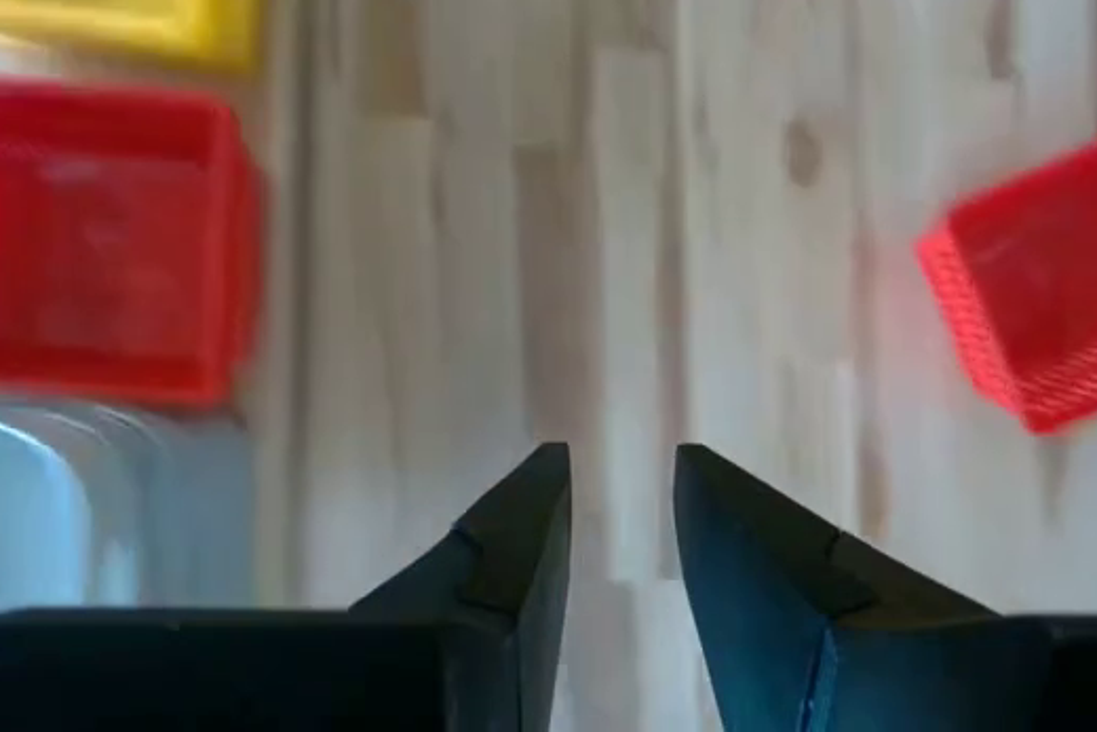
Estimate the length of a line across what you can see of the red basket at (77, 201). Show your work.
Physical span ≈ 13.6 cm
Edge pixels: (57, 391), (81, 90)
Span in pixels = √((81 − 57)² + (391 − 90)²) = 302 px
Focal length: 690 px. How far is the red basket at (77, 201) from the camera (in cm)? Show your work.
Depth = focal length × physical span / span in pixels = 690 × 13.6 / 302 = 31.1 cm
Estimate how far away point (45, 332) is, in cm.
34.1
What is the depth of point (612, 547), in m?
0.365
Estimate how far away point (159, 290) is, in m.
0.344
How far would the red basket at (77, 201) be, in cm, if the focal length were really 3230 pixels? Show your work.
Depth = focal length × physical span / span in pixels = 3230 × 13.6 / 302 = 145.5 cm
